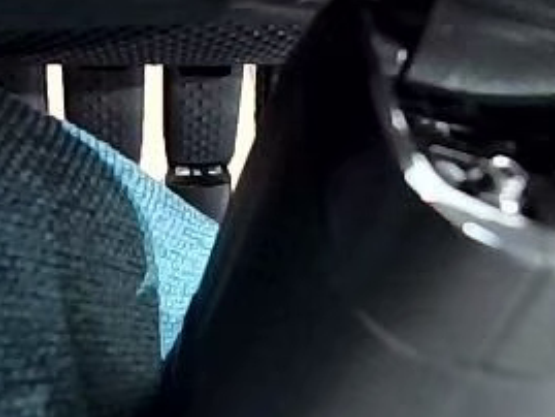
Operator: What's the camera's distance to point (481,182)?
Robot: 0.071 m.
Operator: How far back from the lens is point (141,110)?
Robot: 0.137 m.
Operator: Camera-to-point (533,407) range?
Robot: 0.076 m.
Operator: Tell me the distance from the viewpoint to point (87,58).
Robot: 0.078 m.
Operator: Along the viewing direction, how far away is point (494,3)?
Robot: 0.067 m.
